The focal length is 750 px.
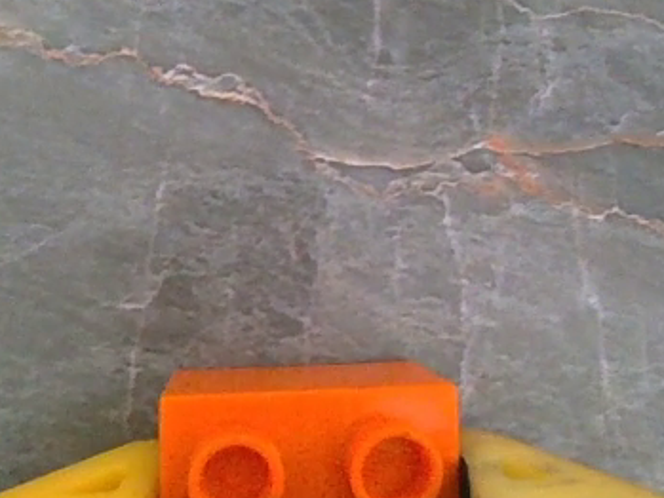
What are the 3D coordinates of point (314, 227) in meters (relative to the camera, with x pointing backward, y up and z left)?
(-0.100, 0.003, 0.002)

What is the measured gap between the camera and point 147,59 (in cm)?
9.6

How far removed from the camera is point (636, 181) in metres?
0.11

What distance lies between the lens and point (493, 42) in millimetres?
105

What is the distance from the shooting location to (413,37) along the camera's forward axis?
4.04 inches

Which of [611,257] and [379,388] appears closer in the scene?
[379,388]

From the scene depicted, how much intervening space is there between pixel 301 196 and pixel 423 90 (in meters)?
0.02

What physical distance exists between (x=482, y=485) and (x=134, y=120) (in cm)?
6.1

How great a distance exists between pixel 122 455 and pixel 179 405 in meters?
0.01

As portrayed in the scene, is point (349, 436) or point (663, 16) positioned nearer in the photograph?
point (349, 436)

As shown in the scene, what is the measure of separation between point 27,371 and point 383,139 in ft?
0.18

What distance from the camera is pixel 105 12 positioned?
96 millimetres

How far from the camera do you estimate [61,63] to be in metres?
0.10

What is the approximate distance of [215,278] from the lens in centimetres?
9.7

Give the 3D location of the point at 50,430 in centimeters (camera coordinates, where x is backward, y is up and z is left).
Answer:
(-9.4, -2.3, 3.5)

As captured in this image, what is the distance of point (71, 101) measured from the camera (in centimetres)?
9.5

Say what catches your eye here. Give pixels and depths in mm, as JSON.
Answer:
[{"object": "orange brick", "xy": [307, 462], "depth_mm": 80}]
